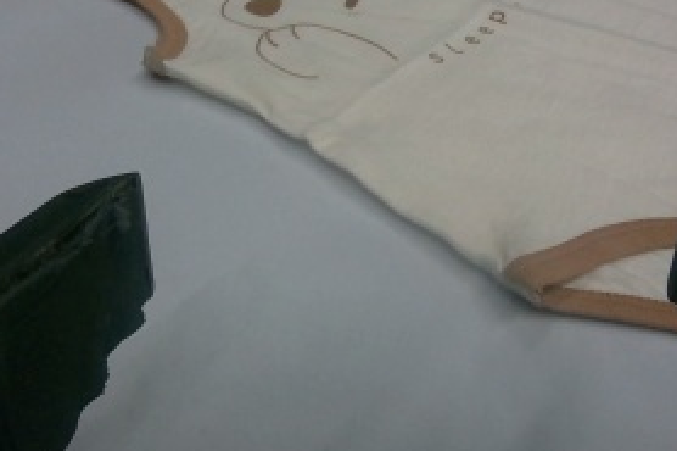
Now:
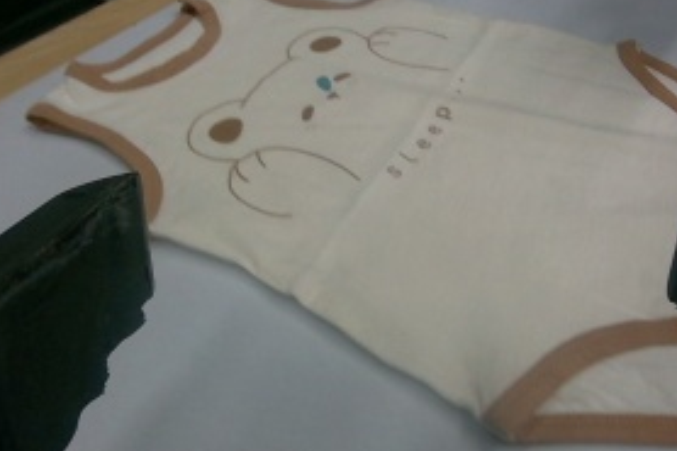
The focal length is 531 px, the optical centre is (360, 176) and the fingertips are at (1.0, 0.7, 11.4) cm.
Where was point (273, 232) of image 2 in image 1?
[295, 88]
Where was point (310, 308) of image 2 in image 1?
[321, 153]
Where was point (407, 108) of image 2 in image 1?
[459, 10]
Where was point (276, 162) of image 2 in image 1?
[310, 35]
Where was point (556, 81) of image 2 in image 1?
[626, 8]
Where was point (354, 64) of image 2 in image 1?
out of view
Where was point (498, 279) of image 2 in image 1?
[539, 158]
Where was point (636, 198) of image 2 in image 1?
out of view
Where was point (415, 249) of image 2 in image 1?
[448, 122]
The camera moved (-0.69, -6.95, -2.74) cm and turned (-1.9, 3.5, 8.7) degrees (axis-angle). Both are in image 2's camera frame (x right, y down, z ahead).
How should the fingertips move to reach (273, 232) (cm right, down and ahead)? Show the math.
Same point in image 1: (295, 88)
Lens distortion: small
Without the rotation = (295, 88) rotated by (1.9, -3.5, -8.7) degrees = (247, 82)
Shift in y = 82 − 232 = -150 px
Pixels from centre = 82 − 176 = -94 px
Depth = (focal length × move down − pixels from centre × move ahead) / shift = (531 × (-6.95) − (-94) × (-2.74)) / (-150) = (-3690.45 − 257.56) / (-150) = -3948.01 / (-150) = 26.3 cm
Right of the camera = (x − centre x) × depth / focal length = (273 − 360) × 26.3 / 531 = -4.3 cm
Down from the camera = (y − centre y) × depth / focal length = (232 − 176) × 26.3 / 531 = 2.8 cm
From the fingertips = (right, down, depth) − fingertips = (-4.3, 2.8, 26.3) − (1.0, 0.7, 11.4) = (-5.3, 2.1, 14.9) cm
Between the fingers? no
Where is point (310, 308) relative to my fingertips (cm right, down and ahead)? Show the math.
Same point in image 1: (321, 153)
Lens distortion: small
Without the rotation = (321, 153) rotated by (1.9, -3.5, -8.7) degrees = (284, 144)
Shift in y = 144 − 308 = -164 px
Pixels from centre = 144 − 176 = -32 px
Depth = (focal length × move down − pixels from centre × move ahead) / shift = (531 × (-6.95) − (-32) × (-2.74)) / (-164) = (-3690.45 − 87.68) / (-164) = -3778.13 / (-164) = 23.0 cm
Right of the camera = (x − centre x) × depth / focal length = (310 − 360) × 23.0 / 531 = -2.2 cm
Down from the camera = (y − centre y) × depth / focal length = (308 − 176) × 23.0 / 531 = 5.7 cm
From the fingertips = (right, down, depth) − fingertips = (-2.2, 5.7, 23.0) − (1.0, 0.7, 11.4) = (-3.2, 5.0, 11.6) cm
Between the fingers? no
